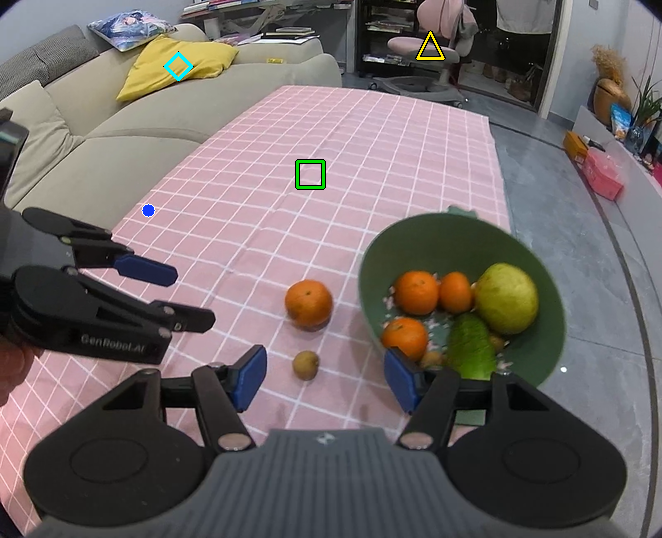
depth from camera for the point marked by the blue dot About 0.444 metres
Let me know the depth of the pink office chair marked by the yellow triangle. About 1.428 metres
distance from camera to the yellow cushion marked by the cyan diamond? About 0.877 metres
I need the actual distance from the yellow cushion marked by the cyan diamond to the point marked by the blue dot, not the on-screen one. About 0.866 metres
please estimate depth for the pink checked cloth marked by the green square About 0.475 metres
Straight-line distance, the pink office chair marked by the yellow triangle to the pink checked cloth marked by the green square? About 1.728 metres
